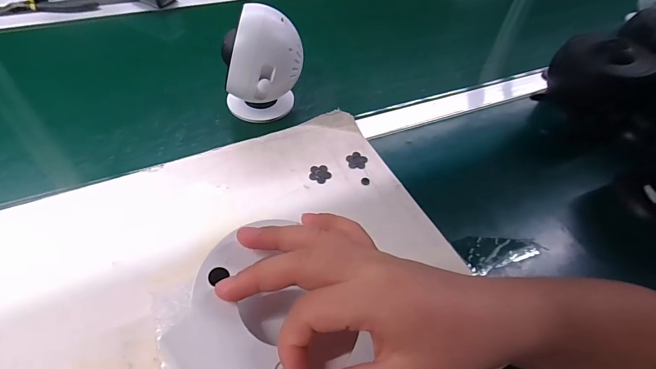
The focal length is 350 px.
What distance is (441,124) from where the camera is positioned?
0.517 meters

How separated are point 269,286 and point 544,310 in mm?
144

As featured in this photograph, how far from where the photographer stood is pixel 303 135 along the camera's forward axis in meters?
0.462

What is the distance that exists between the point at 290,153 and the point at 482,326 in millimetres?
315

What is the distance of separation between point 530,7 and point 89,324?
1.454m

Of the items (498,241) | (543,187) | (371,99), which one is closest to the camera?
(498,241)

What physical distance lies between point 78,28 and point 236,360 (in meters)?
0.730

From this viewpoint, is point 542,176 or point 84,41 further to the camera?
point 84,41

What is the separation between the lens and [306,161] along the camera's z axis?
0.436 meters

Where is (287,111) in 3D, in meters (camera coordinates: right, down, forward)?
(-0.057, -0.104, 0.499)

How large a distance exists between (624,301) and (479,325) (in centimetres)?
14.3

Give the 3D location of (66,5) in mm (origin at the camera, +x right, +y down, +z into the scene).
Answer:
(-476, -327, 641)

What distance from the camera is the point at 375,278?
0.532ft

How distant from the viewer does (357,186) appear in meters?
0.419

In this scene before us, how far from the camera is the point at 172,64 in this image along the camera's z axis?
0.725m

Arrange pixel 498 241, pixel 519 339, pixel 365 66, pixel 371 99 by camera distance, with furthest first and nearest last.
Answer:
pixel 365 66 > pixel 371 99 > pixel 498 241 > pixel 519 339

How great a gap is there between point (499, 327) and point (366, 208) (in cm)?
23.0

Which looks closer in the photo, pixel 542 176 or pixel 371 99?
pixel 542 176

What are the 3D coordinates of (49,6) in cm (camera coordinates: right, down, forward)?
(-49.8, -31.9, 63.0)

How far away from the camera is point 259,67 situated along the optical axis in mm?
407

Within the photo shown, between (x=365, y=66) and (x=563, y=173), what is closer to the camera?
(x=563, y=173)

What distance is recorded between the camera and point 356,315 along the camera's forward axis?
154mm

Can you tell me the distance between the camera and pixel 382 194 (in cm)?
40.8
